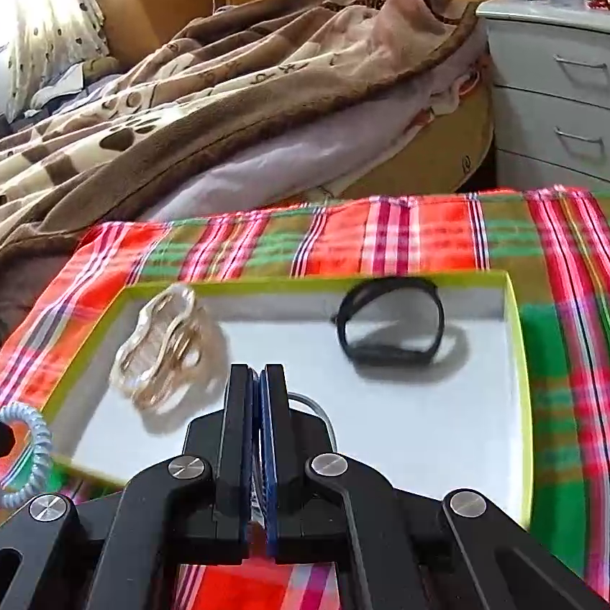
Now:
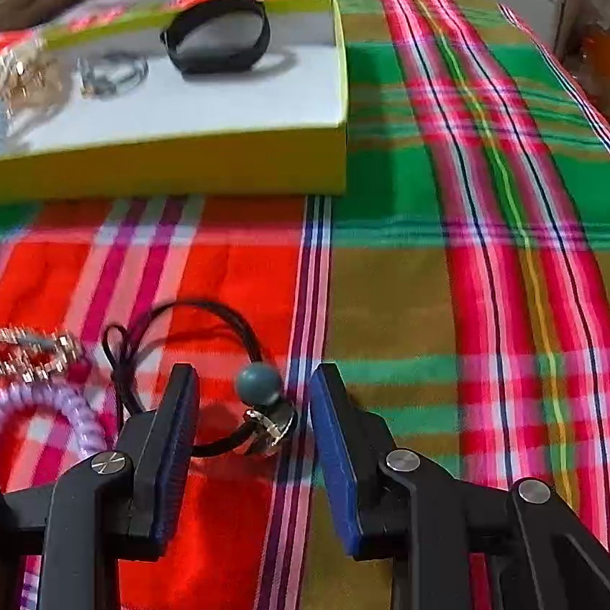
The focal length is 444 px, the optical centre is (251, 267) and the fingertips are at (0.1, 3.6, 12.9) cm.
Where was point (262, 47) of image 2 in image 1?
[439, 341]
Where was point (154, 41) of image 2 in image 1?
[317, 304]
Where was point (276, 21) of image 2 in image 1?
[447, 297]
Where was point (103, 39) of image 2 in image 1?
[260, 293]
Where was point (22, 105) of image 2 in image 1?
[181, 380]
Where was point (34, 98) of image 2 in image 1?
[193, 372]
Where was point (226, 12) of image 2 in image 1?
[397, 288]
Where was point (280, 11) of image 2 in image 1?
[451, 285]
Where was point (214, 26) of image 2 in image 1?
[385, 303]
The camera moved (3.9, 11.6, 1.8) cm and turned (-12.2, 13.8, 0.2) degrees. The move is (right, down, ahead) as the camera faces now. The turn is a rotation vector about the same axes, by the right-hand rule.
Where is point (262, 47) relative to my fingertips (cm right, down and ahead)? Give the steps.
Same point in image 1: (439, 341)
Lens distortion: too large to triangulate
Depth ≈ 22.9 cm
Right of the camera ≈ 0.7 cm
Down from the camera ≈ -12.4 cm
Offset = (right, down, depth) - fingertips = (0.7, -12.4, 22.9) - (0.1, 3.6, 12.9) = (0.6, -16.0, 10.0) cm
If I closed now, would that point be between the fingertips? no
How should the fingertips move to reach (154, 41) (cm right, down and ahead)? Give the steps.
Same point in image 1: (317, 304)
Lens distortion: too large to triangulate
Depth ≈ 26.7 cm
Right of the camera ≈ -6.5 cm
Down from the camera ≈ -15.3 cm
Offset = (right, down, depth) - fingertips = (-6.5, -15.3, 26.7) - (0.1, 3.6, 12.9) = (-6.6, -18.9, 13.8) cm
If I closed now, would that point be between the fingertips? no
